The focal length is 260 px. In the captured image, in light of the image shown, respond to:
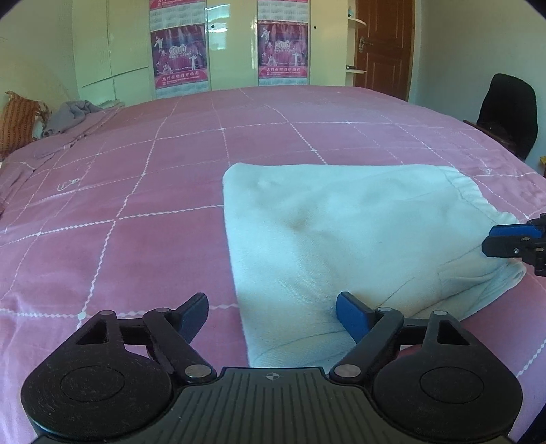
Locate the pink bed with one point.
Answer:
(136, 204)

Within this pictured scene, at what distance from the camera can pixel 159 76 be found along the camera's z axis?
1.406m

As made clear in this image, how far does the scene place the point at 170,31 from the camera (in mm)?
1204

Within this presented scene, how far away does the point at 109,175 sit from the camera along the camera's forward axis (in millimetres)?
382

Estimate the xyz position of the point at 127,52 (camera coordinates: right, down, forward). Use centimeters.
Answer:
(-102.6, -128.3, 119.4)

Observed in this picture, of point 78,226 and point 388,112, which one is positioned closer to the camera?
point 78,226

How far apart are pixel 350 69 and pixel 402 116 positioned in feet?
6.080

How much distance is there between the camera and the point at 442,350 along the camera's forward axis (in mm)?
61

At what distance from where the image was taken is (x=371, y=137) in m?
0.505

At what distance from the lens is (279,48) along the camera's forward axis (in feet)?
4.978

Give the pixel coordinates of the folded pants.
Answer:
(341, 232)

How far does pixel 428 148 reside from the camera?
18.98 inches

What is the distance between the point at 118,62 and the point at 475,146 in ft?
6.764

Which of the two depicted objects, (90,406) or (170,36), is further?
(170,36)

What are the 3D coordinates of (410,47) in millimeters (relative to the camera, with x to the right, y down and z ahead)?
(1623, -2253, 2077)

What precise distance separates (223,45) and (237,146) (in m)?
1.550

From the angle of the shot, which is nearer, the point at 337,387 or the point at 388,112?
the point at 337,387

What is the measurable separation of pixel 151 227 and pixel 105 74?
72.98 inches

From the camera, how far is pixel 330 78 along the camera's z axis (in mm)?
1765
